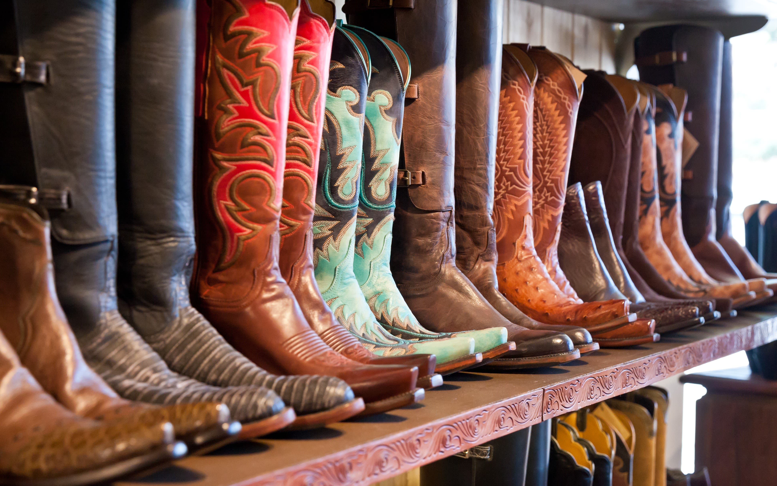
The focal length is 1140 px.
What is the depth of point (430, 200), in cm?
129.7
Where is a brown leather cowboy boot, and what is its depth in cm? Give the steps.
Location: (522, 208)
Endpoints: (503, 47), (548, 323)
Size in the image = √((548 - 503)² + (323 - 47)²) = 280 px
Real size ≈ 35.3 cm
Depth = focal length × real size / size in the image = 1140 × 35.3 / 280 = 143.7 cm
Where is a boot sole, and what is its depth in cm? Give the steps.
Location: (533, 361)
Endpoints: (481, 368), (580, 355)
Size in the image = √((580 - 481)² + (368 - 355)²) = 100 px
Real size ≈ 10.6 cm
Depth = focal length × real size / size in the image = 1140 × 10.6 / 100 = 120.8 cm
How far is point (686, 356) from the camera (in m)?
1.447
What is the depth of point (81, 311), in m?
0.938
